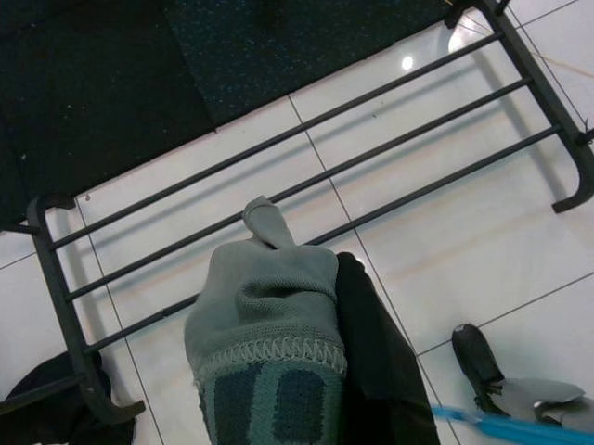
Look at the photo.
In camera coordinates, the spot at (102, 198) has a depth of 0.823 m.
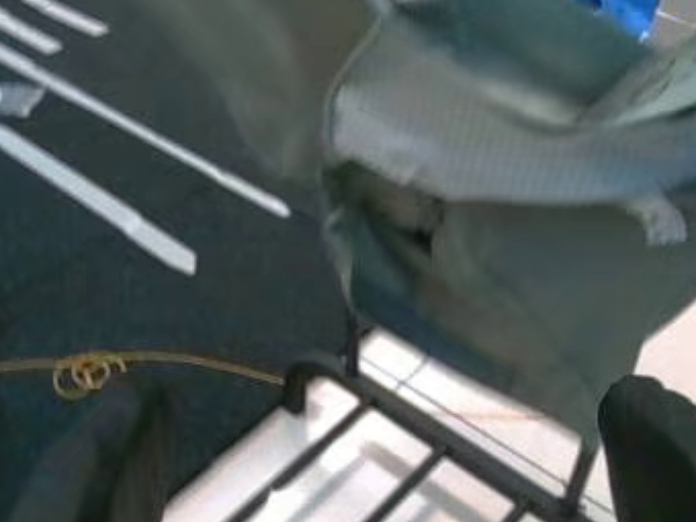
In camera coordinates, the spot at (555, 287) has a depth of 0.412 m.
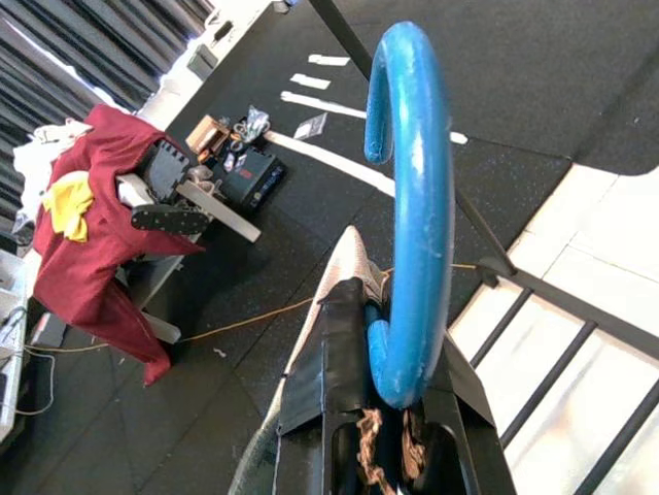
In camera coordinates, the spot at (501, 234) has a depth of 0.873 m.
